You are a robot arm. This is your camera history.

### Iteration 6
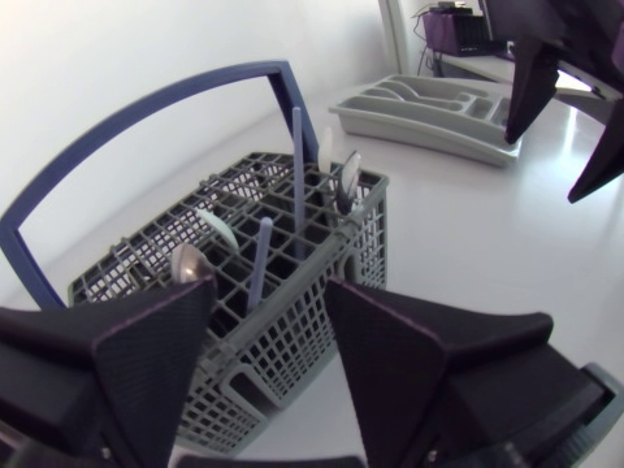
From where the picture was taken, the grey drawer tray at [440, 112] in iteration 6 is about forty-six centimetres away.

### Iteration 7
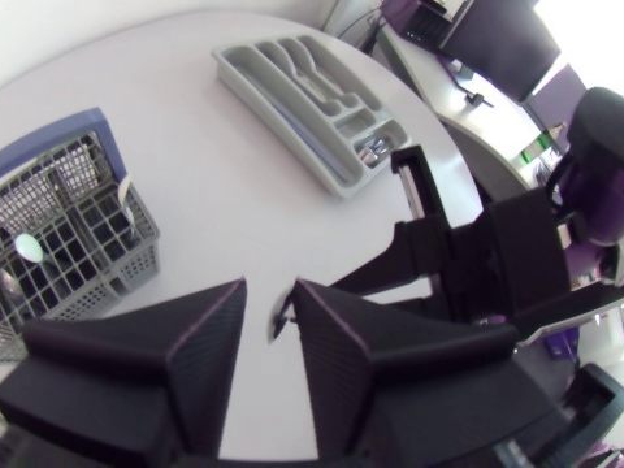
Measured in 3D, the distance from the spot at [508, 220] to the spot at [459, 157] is seventy-six centimetres.
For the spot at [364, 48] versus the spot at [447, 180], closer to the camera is the spot at [447, 180].
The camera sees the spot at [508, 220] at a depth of nine centimetres.

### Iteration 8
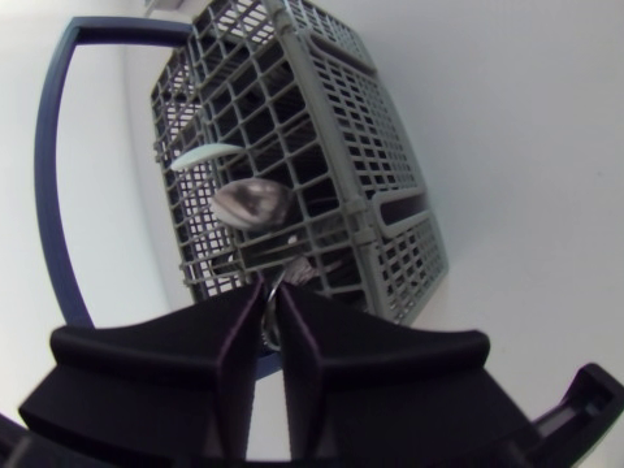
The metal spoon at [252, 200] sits twelve centimetres from the camera.
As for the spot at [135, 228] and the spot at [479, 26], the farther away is the spot at [135, 228].
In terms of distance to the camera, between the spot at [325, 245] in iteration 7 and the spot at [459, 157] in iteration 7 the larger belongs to the spot at [459, 157] in iteration 7.
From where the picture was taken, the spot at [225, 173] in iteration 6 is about twenty-six centimetres away.
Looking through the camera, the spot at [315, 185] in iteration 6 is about twenty-two centimetres away.
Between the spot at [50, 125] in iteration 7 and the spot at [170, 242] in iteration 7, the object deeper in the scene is the spot at [170, 242] in iteration 7.
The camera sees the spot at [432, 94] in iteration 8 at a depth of nineteen centimetres.
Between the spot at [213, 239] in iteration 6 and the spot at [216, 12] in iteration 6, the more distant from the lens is the spot at [216, 12] in iteration 6.
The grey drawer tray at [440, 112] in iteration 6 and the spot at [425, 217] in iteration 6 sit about twenty-five centimetres from each other.
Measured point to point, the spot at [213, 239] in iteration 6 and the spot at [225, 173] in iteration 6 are ten centimetres apart.
